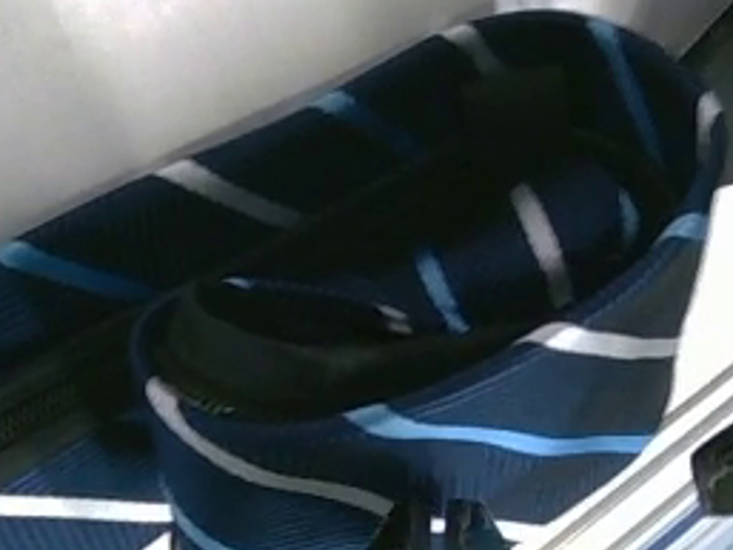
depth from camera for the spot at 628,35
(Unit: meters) 0.163 m
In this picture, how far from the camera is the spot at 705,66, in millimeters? 188 mm
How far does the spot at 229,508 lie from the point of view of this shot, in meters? 0.136 m
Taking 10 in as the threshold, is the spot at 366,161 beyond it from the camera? no
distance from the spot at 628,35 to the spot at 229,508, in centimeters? 8.8 cm
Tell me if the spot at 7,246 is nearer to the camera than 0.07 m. no
